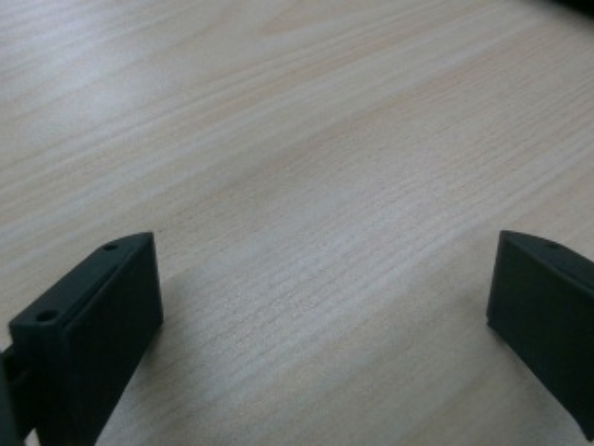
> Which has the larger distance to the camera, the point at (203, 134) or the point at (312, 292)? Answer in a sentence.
It would be the point at (203, 134).
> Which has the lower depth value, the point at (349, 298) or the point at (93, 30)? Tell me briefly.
The point at (349, 298), by the look of it.
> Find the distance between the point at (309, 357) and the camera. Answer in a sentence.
The point at (309, 357) sits about 3.9 inches away.
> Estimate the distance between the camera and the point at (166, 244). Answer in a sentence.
It's about 4.5 inches away.
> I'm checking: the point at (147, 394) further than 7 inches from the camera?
No.
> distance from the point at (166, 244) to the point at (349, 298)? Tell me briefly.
Looks like 2.1 inches.
